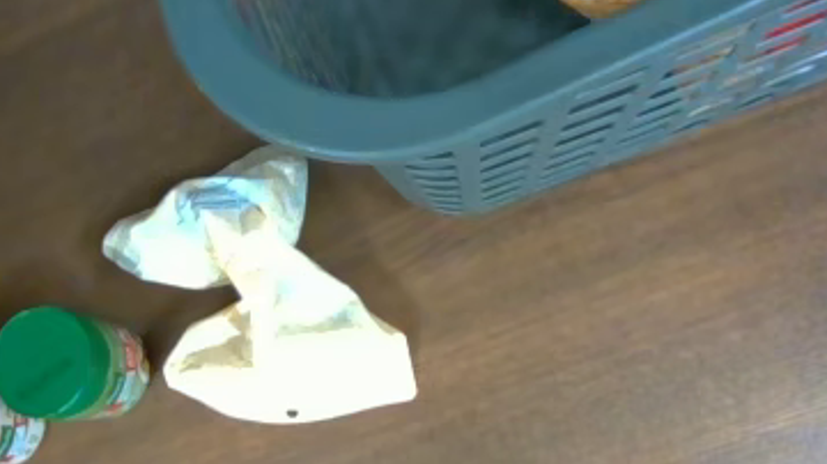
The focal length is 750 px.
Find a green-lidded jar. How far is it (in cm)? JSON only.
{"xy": [70, 368], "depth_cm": 43.1}
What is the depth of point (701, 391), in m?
0.435
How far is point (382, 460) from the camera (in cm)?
46.9
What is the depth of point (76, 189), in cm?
54.0
